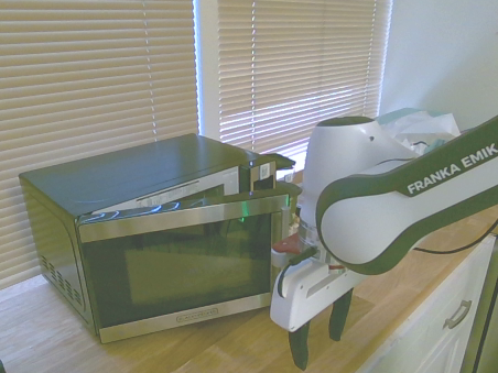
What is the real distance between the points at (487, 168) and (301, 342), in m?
0.349
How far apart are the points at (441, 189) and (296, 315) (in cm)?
25.2
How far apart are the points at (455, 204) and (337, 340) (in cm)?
38.2
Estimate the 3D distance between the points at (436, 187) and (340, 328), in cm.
36.4
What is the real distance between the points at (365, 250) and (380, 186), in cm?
6.0
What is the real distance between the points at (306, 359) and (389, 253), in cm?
27.7
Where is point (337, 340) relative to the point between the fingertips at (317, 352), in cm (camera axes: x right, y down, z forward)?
3.4, -1.2, 2.0
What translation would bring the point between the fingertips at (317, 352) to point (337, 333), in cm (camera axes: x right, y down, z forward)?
3.3, -2.3, 1.7
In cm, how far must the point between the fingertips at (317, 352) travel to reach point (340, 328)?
5.0
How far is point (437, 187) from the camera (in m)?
0.361
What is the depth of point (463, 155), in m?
0.346
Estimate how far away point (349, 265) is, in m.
0.424
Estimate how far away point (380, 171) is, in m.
0.440
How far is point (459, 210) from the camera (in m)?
0.356
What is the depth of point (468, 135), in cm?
34.5
